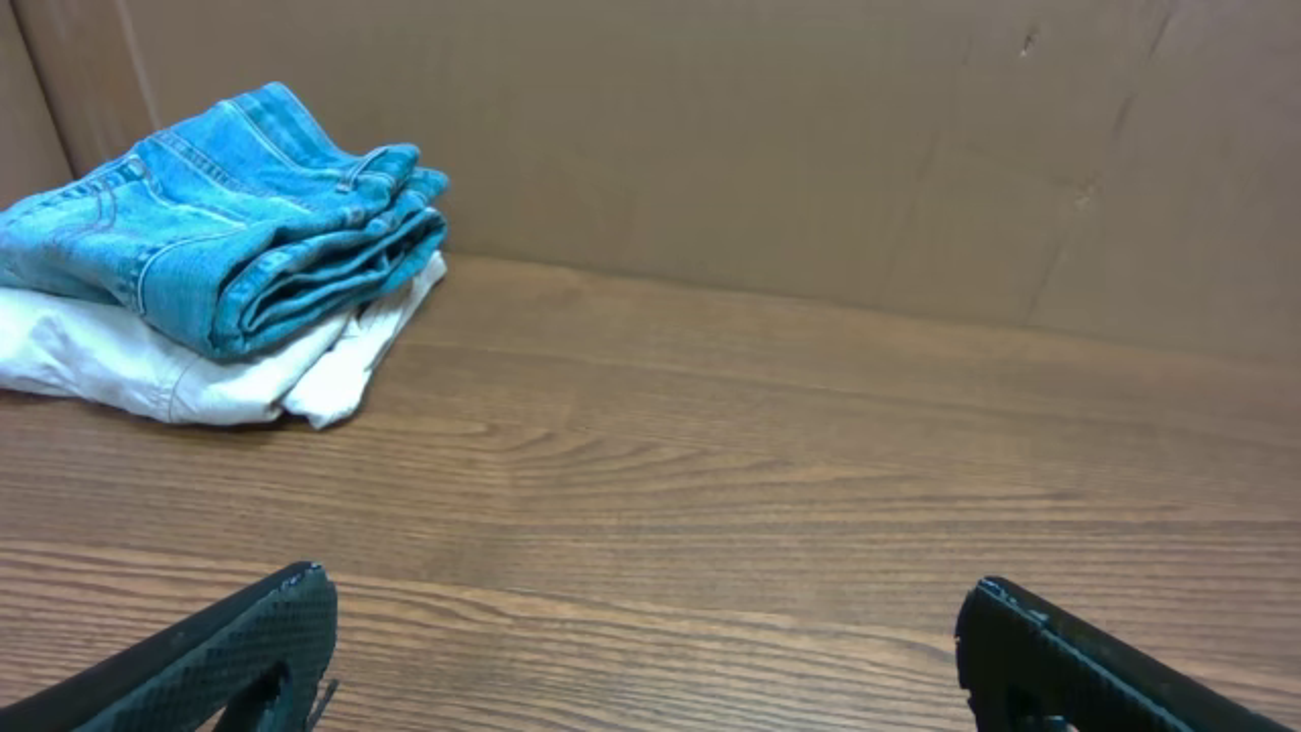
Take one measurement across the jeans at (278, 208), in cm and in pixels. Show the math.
Physical span ~ 20.6 cm
Edge pixels: (86, 300), (411, 146)
Span in pixels = sqrt((411 - 86)**2 + (300 - 146)**2) = 360 px
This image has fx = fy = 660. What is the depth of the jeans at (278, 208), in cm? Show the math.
Distance = focal length * physical span / span in pixels = 660 * 20.6 / 360 = 37.8 cm
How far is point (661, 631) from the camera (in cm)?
29.1
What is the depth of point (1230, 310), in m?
0.626
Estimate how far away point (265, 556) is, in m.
0.296
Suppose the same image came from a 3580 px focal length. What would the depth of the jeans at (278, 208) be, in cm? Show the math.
Distance = focal length * physical span / span in pixels = 3580 * 20.6 / 360 = 204.9 cm
